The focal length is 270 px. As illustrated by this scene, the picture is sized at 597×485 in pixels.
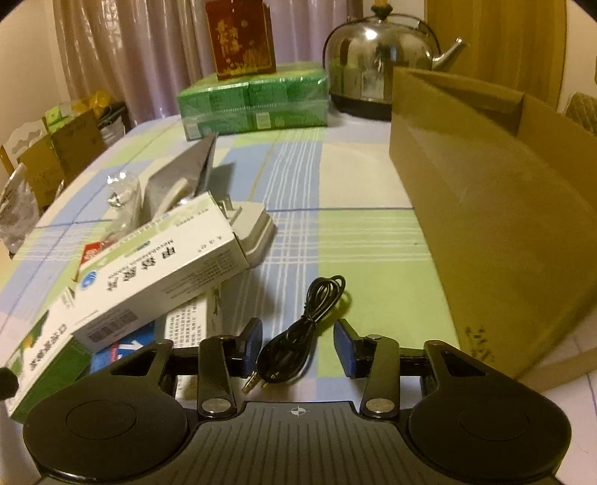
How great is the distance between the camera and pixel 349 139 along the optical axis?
393mm

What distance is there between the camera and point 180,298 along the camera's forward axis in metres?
0.15

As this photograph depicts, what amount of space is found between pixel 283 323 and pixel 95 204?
34.7cm

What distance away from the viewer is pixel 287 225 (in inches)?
10.14

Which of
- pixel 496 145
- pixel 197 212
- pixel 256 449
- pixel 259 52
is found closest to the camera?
pixel 256 449

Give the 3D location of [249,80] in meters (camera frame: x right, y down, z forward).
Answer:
(-0.077, -0.292, 0.387)

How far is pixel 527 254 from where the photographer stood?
0.09 meters

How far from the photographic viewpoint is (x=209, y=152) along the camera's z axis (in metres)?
0.29

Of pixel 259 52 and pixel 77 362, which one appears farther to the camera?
pixel 259 52

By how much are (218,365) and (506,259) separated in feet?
0.42

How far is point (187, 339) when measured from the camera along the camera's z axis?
135 millimetres

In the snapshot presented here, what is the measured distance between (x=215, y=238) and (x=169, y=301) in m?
0.04

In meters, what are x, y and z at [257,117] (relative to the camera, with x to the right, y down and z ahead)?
(-0.065, -0.235, 0.420)

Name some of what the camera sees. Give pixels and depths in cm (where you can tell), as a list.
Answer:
- open cardboard box [496, 209]: 11.0 cm
- white charger [254, 231]: 21.9 cm
- coiled black cable [302, 332]

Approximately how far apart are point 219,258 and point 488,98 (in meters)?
0.38

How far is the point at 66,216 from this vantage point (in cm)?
32.0

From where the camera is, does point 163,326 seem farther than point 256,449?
Yes

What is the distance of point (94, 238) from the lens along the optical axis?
0.27 metres
